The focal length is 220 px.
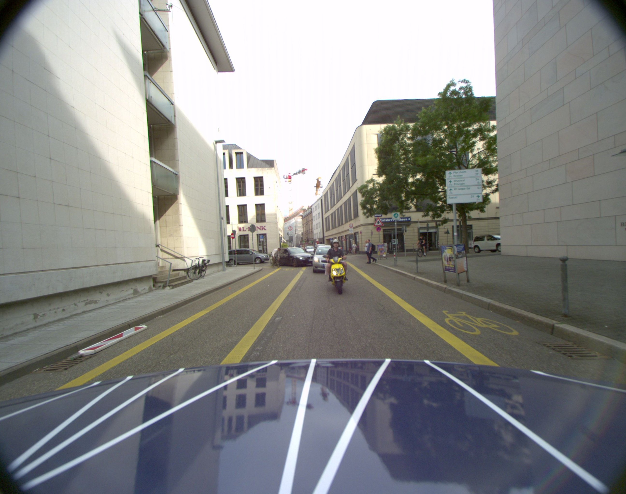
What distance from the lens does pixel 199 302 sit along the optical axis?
7596 millimetres

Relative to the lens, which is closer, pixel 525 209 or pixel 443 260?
pixel 443 260

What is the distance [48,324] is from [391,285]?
9.65m

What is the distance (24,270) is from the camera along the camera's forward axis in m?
4.43

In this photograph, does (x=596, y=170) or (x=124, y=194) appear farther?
(x=596, y=170)

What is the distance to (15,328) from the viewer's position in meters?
4.31

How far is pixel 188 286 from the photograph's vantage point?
9.70 m

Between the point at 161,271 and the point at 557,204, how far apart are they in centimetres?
1829

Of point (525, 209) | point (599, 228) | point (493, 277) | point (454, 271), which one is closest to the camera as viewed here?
point (454, 271)

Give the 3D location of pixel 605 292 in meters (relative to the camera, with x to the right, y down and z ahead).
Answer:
(6.99, 1.02, 5.26)

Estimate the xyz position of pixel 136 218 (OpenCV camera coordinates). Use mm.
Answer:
(-6038, -1059, 7448)

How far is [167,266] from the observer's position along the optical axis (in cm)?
837

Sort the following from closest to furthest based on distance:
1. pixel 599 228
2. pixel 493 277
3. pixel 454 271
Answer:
pixel 454 271, pixel 493 277, pixel 599 228

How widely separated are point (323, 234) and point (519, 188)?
197 ft

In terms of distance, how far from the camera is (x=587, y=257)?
29.8 ft

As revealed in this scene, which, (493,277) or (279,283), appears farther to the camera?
(279,283)

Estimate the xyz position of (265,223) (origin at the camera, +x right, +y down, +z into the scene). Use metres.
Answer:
(-6.65, -3.47, 29.80)

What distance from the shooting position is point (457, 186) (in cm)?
651

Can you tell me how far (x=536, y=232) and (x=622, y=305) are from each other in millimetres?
8893

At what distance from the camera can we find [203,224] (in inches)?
490

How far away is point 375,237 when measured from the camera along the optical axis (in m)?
30.4

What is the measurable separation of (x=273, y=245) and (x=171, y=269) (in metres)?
19.8

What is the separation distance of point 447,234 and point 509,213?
19636 mm
